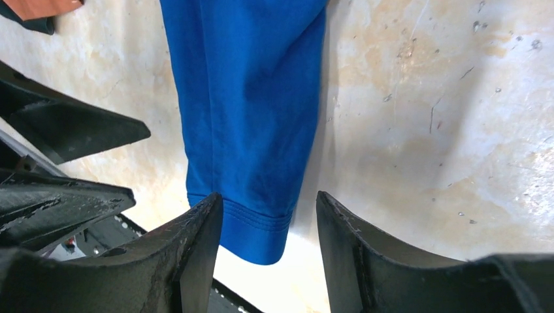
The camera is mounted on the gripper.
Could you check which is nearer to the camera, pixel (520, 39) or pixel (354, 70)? pixel (520, 39)
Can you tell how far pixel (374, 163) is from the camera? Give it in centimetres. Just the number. 14.8
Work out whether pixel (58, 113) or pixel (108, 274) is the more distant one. pixel (58, 113)
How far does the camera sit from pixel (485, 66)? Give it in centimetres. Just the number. 11.2
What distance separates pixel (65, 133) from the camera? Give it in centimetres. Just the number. 19.4
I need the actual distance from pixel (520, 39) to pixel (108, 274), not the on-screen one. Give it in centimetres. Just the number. 14.7
